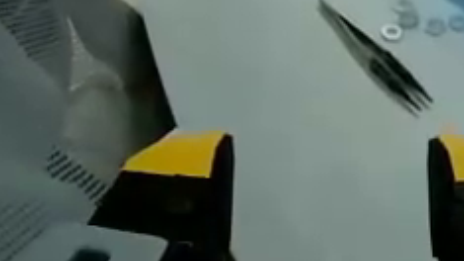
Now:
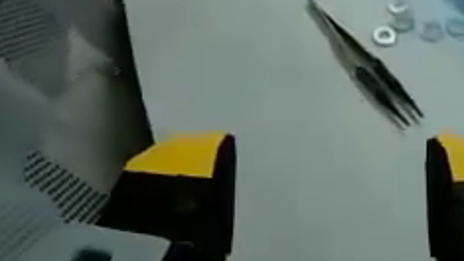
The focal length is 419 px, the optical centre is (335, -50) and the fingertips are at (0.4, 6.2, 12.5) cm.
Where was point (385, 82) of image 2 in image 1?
[396, 72]
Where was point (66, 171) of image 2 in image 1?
[91, 161]
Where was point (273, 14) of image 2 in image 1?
[284, 16]
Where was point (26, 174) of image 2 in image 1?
[52, 167]
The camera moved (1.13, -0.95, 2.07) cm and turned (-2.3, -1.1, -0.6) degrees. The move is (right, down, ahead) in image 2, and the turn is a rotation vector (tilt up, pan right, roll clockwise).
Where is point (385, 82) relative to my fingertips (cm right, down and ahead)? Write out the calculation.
Same point in image 1: (396, 72)
Lens distortion: small
With the camera's turn undone = (396, 72) rotated by (2.3, 1.1, 0.6) degrees = (402, 55)
Shift in y = 55 - 82 = -27 px
Pixels from centre = 55 - (-50) = 105 px
Depth = (focal length × move down - pixels from centre × move ahead) / shift = (419 × (-0.95) - 105 × 2.07) / (-27) = (-398.05 - 217.35) / (-27) = -615.4 / (-27) = 22.8 cm
Right of the camera ≈ 2.8 cm
Down from the camera ≈ 7.5 cm
Offset = (right, down, depth) - fingertips = (2.8, 7.5, 22.8) - (0.4, 6.2, 12.5) = (2.4, 1.3, 10.3) cm
If I closed now, would that point be between the fingertips? no
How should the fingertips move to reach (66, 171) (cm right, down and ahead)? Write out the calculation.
Same point in image 1: (91, 161)
Lens distortion: too large to triangulate
Estimated depth ≈ 17.1 cm
Right of the camera ≈ -14.8 cm
Down from the camera ≈ 12.1 cm
Offset = (right, down, depth) - fingertips = (-14.8, 12.1, 17.1) - (0.4, 6.2, 12.5) = (-15.2, 5.9, 4.6) cm
If I closed now, would that point be between the fingertips? no
